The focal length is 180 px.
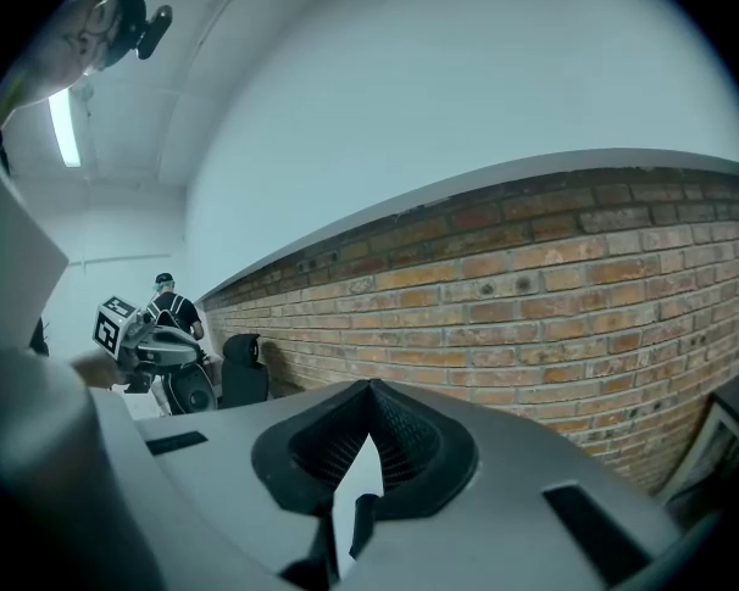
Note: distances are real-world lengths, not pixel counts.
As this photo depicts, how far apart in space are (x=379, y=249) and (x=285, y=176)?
1.301 feet

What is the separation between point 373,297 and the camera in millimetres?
575

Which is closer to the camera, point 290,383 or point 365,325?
point 365,325

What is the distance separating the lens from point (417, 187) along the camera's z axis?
317 millimetres

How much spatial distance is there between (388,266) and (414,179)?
258mm

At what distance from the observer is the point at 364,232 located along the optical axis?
0.557m

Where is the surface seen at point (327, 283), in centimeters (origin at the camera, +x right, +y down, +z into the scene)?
(-15.5, -4.5, 67.1)

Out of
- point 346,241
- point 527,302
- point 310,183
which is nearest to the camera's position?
point 527,302

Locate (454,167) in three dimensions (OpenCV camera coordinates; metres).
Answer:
(0.152, -0.229, 0.275)

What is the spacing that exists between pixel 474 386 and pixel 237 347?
1071 mm

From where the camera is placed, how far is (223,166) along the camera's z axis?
84.6cm

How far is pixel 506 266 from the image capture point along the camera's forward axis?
37.1 centimetres

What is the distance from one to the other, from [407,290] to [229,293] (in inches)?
56.74

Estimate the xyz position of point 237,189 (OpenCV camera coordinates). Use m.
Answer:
(-0.662, -0.528, 0.730)

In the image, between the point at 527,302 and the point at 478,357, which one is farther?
the point at 478,357

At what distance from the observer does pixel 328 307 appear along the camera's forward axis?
0.686 metres

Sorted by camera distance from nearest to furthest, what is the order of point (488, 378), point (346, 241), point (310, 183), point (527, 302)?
point (527, 302), point (488, 378), point (310, 183), point (346, 241)

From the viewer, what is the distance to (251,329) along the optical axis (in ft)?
3.640

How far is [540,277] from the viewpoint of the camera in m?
0.332

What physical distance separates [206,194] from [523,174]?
6.274ft

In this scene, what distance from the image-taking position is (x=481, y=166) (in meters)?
0.251

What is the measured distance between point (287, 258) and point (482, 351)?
2.673 feet

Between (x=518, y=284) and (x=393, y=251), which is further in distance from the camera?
(x=393, y=251)
